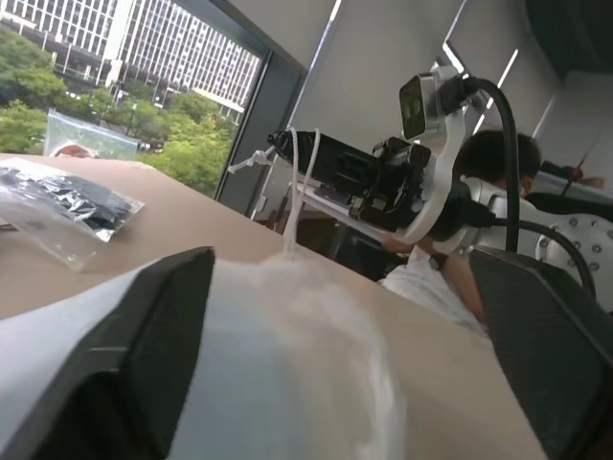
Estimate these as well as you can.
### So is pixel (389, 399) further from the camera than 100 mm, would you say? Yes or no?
Yes.

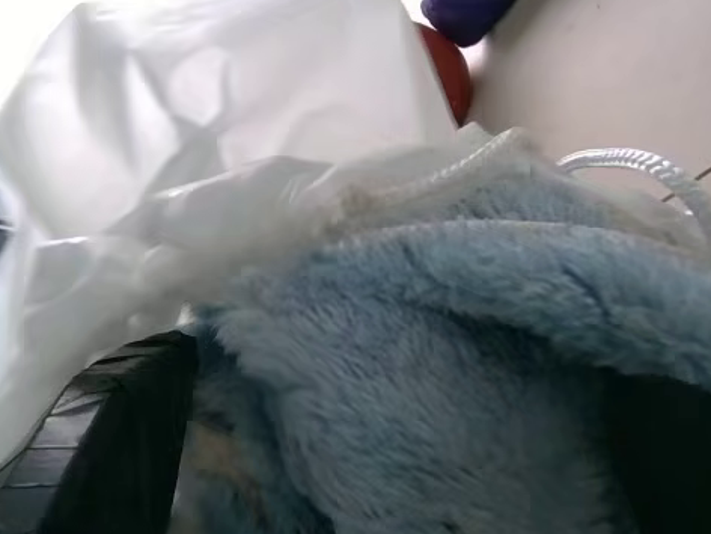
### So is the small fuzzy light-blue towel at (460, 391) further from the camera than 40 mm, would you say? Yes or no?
Yes.

